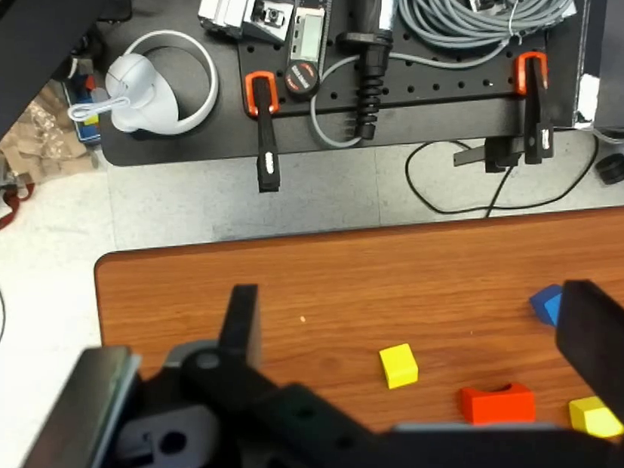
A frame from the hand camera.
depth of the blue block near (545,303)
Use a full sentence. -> Measured from the camera, the blue block near (545,303) is 52.6 cm away.
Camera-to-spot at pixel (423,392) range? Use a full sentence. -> Looking through the camera, the spot at pixel (423,392) is about 54.4 cm away.
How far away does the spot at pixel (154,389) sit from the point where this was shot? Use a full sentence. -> Seen from the camera, the spot at pixel (154,389) lies at a depth of 11.3 cm.
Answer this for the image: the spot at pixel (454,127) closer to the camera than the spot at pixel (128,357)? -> No.
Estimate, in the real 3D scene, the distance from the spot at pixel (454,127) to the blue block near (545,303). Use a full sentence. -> Measured point to point, the spot at pixel (454,127) and the blue block near (545,303) are 19.5 cm apart.
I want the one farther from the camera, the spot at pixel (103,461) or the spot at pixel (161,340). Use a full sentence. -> Checking the spot at pixel (103,461) against the spot at pixel (161,340), the farther from the camera turns out to be the spot at pixel (161,340).
